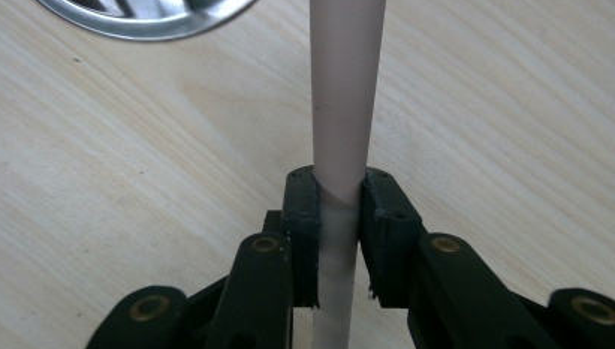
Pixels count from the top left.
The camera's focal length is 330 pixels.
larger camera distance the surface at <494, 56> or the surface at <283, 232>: surface at <494, 56>
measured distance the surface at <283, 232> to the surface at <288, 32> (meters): 0.12
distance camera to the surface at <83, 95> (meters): 0.15
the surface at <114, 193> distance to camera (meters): 0.15
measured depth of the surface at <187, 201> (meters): 0.15
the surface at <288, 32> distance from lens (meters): 0.16
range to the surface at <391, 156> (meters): 0.16
